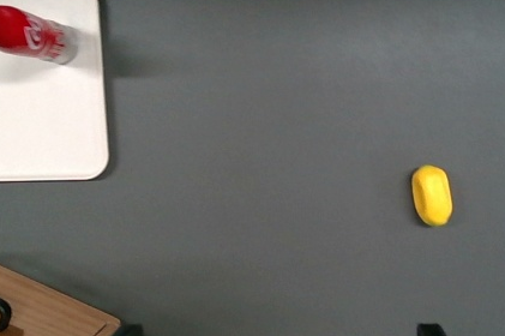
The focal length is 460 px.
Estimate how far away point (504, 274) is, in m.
0.654
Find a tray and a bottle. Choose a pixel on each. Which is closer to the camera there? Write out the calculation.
Tray: pixel (1, 117), depth ≈ 62.4 cm
Bottle: pixel (8, 29), depth ≈ 48.7 cm
Compare the depths: 48.7 < 62.4
Closer to the camera: bottle
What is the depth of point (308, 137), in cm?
62.9
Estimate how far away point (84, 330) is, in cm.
59.6
